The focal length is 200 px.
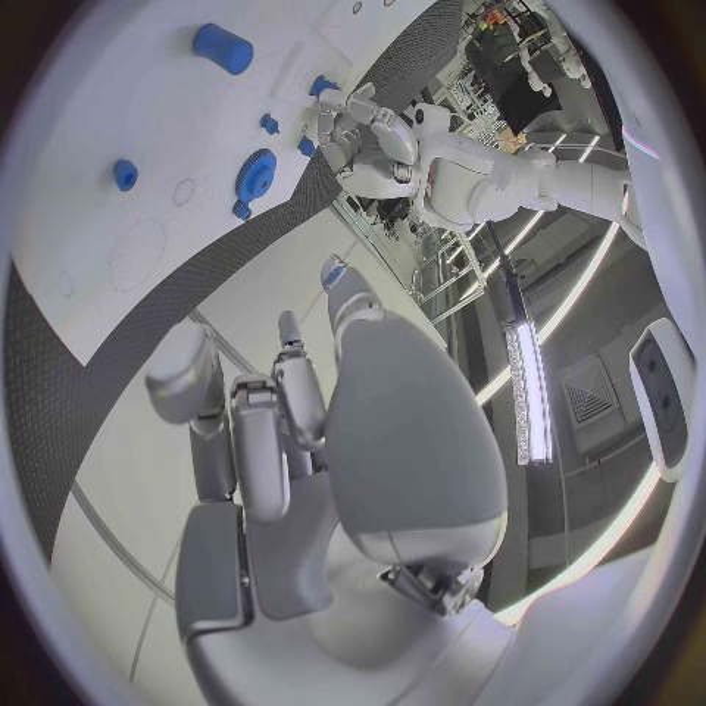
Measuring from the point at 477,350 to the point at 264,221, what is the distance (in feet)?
9.803

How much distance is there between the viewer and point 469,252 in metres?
1.191

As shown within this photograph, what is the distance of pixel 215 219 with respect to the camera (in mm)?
202

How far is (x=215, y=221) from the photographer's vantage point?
0.673ft

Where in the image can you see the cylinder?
(222,49)

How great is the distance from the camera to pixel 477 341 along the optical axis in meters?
2.546

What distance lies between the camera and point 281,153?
218 millimetres

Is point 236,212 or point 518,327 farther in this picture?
point 518,327

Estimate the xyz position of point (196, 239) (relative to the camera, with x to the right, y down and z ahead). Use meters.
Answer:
(-0.188, -0.116, 0.191)

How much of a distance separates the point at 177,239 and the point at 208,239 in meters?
0.064

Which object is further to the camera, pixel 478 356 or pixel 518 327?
pixel 478 356

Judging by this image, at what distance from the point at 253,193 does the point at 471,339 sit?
3113 mm

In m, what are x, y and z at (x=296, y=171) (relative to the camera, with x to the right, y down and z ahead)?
(-0.091, -0.266, 0.296)

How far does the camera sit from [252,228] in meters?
0.333

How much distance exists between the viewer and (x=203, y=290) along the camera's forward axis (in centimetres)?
31.5

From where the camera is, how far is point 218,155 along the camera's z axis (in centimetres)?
13.0

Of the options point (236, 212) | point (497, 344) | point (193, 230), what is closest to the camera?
point (193, 230)

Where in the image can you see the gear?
(259, 172)

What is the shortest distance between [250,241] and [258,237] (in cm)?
2.4
